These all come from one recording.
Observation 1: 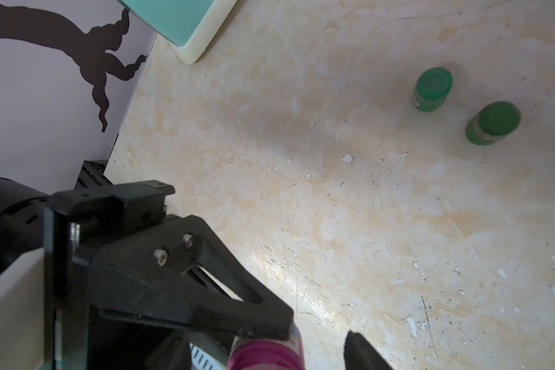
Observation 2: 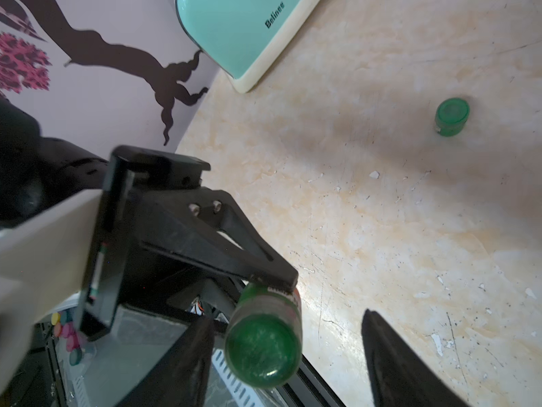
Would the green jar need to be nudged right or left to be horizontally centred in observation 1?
left
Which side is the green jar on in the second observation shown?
right
